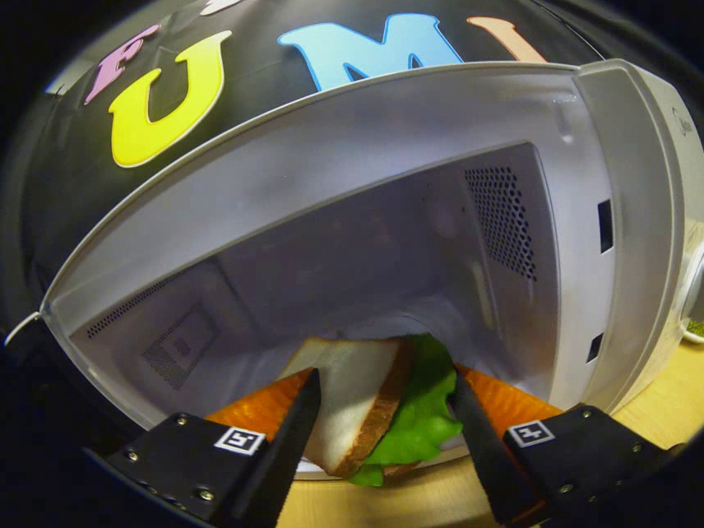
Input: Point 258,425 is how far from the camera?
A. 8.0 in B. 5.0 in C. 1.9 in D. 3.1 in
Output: D
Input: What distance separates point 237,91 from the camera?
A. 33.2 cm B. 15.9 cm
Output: A
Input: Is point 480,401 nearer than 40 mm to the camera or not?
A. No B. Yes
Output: A
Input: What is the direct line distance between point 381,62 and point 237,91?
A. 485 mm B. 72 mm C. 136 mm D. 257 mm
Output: D
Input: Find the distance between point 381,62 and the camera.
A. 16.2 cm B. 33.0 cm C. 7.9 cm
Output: B
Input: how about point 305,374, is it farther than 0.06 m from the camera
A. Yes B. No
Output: A
